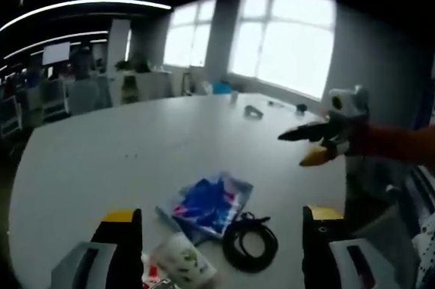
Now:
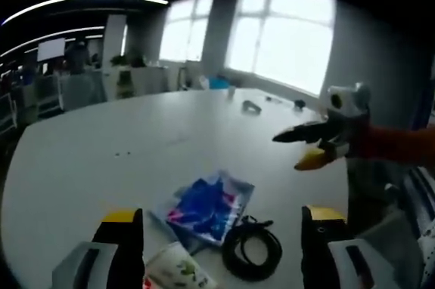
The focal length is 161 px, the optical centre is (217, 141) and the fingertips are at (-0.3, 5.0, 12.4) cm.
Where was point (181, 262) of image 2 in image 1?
[185, 250]
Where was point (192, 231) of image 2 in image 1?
[195, 224]
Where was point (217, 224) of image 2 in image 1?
[218, 219]
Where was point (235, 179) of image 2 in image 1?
[236, 179]
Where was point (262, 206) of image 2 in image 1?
[262, 205]
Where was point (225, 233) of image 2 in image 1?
[225, 227]
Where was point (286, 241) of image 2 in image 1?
[282, 236]
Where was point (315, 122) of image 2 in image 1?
[318, 122]
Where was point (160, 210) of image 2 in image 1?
[166, 206]
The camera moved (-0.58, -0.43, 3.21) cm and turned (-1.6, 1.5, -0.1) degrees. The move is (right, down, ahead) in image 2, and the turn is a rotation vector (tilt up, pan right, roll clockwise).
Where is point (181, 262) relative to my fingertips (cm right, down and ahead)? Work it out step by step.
In image 1: (185, 250)
Lens distortion: too large to triangulate
Depth ≈ 15.3 cm
Right of the camera ≈ -4.4 cm
Down from the camera ≈ 14.8 cm
From the fingertips = (right, down, depth) - fingertips = (-4.4, 14.8, 15.3) - (-0.3, 5.0, 12.4) = (-4.1, 9.8, 2.9) cm
Would closing now pinch that exact spot? no
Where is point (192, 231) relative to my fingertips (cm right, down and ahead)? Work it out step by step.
In image 1: (195, 224)
Lens distortion: too large to triangulate
Depth ≈ 22.3 cm
Right of the camera ≈ -4.0 cm
Down from the camera ≈ 14.1 cm
From the fingertips = (right, down, depth) - fingertips = (-4.0, 14.1, 22.3) - (-0.3, 5.0, 12.4) = (-3.7, 9.1, 9.9) cm
Would closing now pinch that exact spot? no
